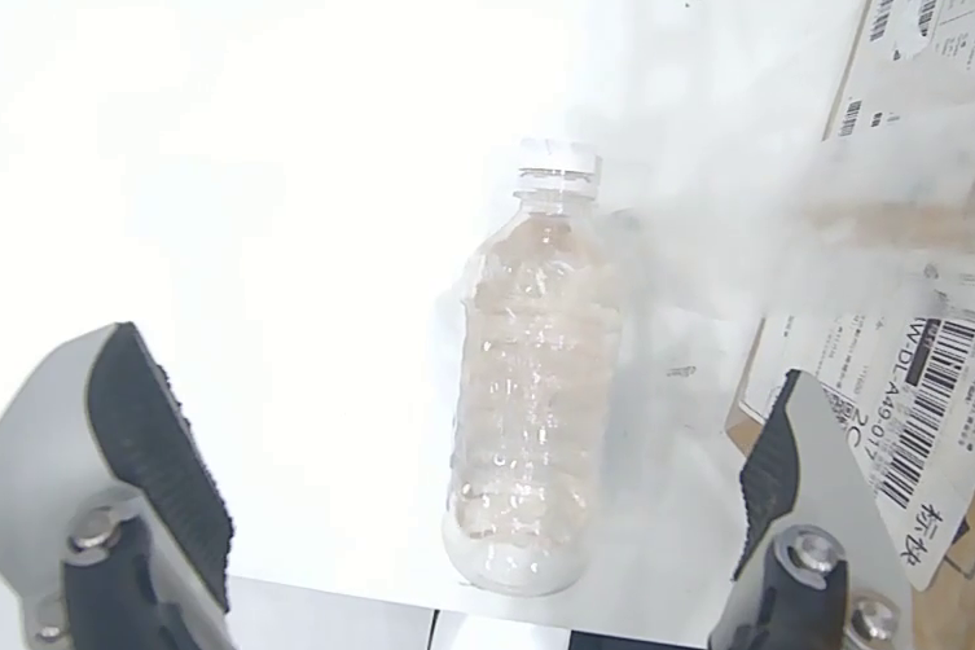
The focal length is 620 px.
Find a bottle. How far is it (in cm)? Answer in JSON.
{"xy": [545, 319], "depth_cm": 22.9}
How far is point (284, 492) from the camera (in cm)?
31.6
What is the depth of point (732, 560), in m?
0.31
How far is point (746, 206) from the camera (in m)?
0.26
